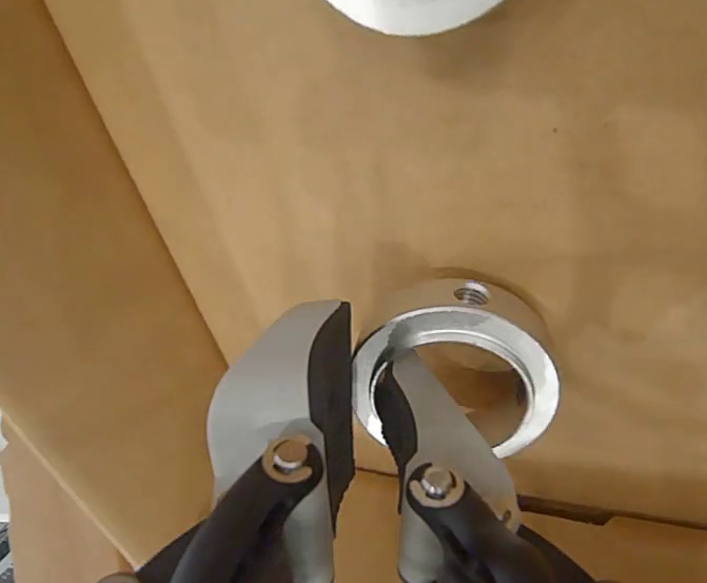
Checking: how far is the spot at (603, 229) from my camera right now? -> approximately 10.0 cm
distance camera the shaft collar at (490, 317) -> approximately 10.7 cm
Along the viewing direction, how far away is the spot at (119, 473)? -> approximately 16.0 cm
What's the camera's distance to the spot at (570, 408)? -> approximately 12.4 cm
